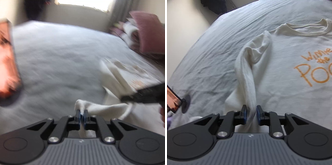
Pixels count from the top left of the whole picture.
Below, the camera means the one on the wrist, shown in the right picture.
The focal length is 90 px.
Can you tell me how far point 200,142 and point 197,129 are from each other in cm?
1.5

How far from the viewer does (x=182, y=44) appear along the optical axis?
1.32 m

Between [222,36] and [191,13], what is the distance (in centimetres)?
183.1

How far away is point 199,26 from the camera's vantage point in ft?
5.21

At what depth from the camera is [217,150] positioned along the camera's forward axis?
41 mm

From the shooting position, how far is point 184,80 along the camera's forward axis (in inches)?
18.42

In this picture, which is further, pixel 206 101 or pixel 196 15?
pixel 196 15

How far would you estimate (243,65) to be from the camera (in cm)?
17.0

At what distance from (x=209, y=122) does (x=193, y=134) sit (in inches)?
0.86

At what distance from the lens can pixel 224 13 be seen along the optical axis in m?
1.74

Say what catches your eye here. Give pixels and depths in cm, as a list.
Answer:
- stand (186, 104): 31.5 cm
- sleeve (249, 71): 18.1 cm
- bed (218, 50): 40.2 cm
- sweatshirt (294, 53): 18.9 cm

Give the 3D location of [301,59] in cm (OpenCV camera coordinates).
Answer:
(10.9, -4.9, 17.2)

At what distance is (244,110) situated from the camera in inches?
4.47

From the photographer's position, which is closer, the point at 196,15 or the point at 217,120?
the point at 217,120

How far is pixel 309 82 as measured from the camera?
13.7 cm

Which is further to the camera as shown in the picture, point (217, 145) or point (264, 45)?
point (264, 45)

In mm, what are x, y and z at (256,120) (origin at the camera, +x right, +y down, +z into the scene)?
(10, 57, 135)

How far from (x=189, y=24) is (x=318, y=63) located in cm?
215.7
